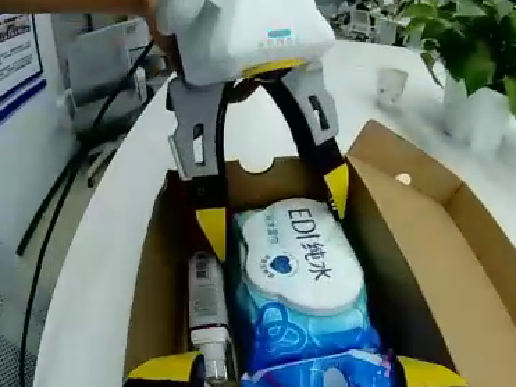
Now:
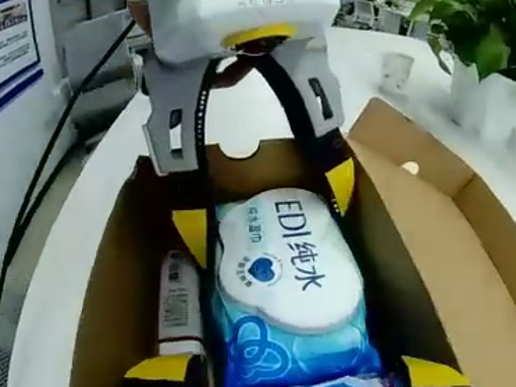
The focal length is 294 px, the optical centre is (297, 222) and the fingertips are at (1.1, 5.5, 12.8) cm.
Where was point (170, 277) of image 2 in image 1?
[198, 275]
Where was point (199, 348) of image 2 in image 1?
[225, 334]
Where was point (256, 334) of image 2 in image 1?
[278, 316]
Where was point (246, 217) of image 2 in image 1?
[265, 223]
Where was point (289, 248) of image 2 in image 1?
[303, 247]
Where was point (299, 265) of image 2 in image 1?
[311, 260]
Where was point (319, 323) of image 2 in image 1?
[329, 306]
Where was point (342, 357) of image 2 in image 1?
[349, 334]
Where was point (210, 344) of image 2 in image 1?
[236, 329]
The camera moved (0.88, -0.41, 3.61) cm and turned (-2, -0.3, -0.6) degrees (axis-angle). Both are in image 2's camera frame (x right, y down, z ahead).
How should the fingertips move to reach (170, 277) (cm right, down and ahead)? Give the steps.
In image 1: (198, 275)
Lens distortion: too large to triangulate
Depth by eye ≈ 18.4 cm
Right of the camera ≈ -8.6 cm
Down from the camera ≈ 3.8 cm
Offset = (right, down, depth) − fingertips = (-8.6, 3.8, 18.4) − (1.1, 5.5, 12.8) = (-9.7, -1.7, 5.6) cm
Is that point where the fingertips would close? no
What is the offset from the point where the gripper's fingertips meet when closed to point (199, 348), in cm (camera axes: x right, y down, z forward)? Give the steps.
In image 1: (225, 334)
Lens distortion: too large to triangulate
Depth by eye ≈ 15.4 cm
Right of the camera ≈ -5.7 cm
Down from the camera ≈ 7.4 cm
Offset = (right, down, depth) − fingertips = (-5.7, 7.4, 15.4) − (1.1, 5.5, 12.8) = (-6.8, 1.9, 2.6) cm
Is that point where the fingertips would close? no
